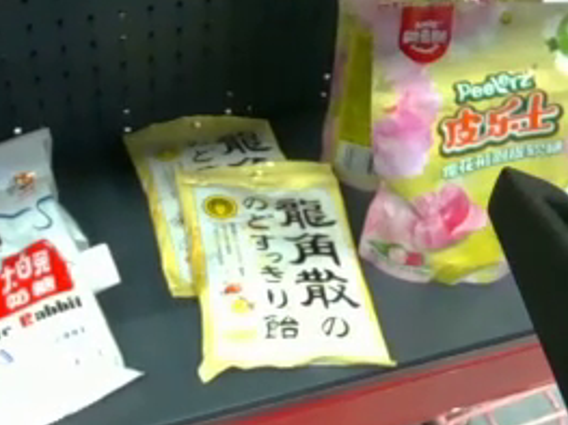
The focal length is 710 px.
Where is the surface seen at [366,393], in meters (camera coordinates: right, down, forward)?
(0.054, 0.125, 0.500)

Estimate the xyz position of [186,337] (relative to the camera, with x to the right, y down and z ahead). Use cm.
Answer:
(-6.9, 8.9, 49.4)

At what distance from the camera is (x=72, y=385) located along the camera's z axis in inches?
17.39

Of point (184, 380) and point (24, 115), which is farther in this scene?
point (24, 115)

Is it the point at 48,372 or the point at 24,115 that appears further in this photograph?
the point at 24,115

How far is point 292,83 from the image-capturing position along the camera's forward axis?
679mm

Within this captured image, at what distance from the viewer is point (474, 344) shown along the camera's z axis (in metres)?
0.533

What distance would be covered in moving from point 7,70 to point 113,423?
293mm

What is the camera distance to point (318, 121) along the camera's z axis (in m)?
0.686

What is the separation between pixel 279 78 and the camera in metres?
0.668

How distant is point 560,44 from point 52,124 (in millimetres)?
390

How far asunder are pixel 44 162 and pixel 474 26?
318 mm

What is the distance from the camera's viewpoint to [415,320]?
53.7cm

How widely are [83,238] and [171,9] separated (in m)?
0.200

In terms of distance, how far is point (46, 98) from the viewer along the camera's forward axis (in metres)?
0.574

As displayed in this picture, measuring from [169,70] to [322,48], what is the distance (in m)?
0.147

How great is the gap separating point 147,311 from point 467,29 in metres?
0.287

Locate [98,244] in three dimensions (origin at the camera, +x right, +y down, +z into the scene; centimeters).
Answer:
(-13.6, 2.4, 50.2)

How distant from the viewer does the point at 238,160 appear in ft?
1.984

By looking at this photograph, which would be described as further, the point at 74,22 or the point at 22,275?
the point at 74,22

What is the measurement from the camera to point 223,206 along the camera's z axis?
21.75 inches
